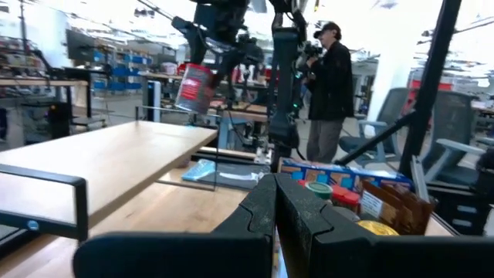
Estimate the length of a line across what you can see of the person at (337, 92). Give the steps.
Real size: about 32.9 cm
Edge pixels: (310, 92), (353, 92)
Size in pixels = 353 - 310 = 43 px
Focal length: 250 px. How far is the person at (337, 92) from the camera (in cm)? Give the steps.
Distance from the camera = focal length * real size / size in pixels = 250 * 32.9 / 43 = 191.3 cm
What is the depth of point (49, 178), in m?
0.178
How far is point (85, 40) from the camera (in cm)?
374.2
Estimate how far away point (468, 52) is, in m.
3.624
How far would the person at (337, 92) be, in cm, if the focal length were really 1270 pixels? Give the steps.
Distance from the camera = focal length * real size / size in pixels = 1270 * 32.9 / 43 = 971.7 cm
